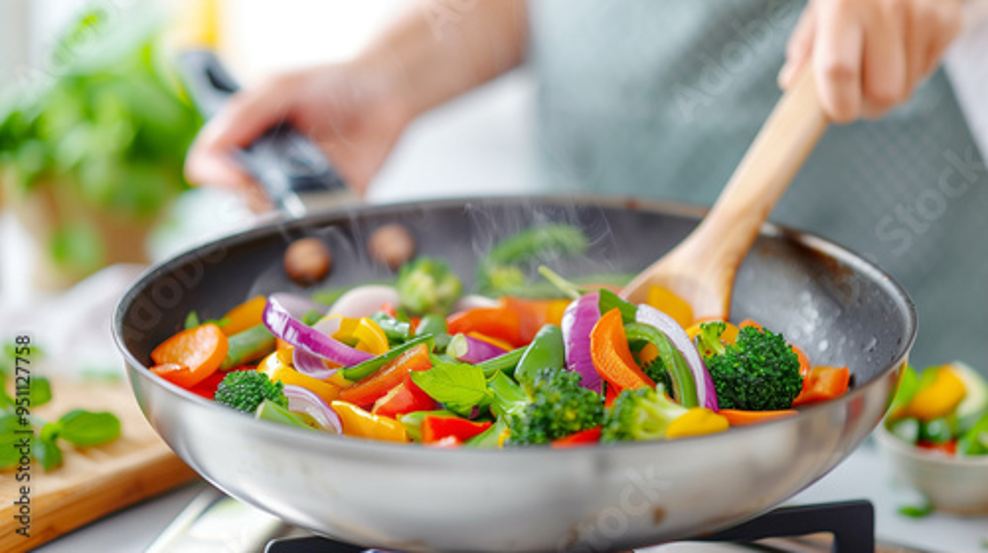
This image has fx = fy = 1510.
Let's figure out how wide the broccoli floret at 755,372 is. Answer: ~1.3 inches
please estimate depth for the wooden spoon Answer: ~24.8 inches
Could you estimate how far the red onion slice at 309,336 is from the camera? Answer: ~22.4 inches
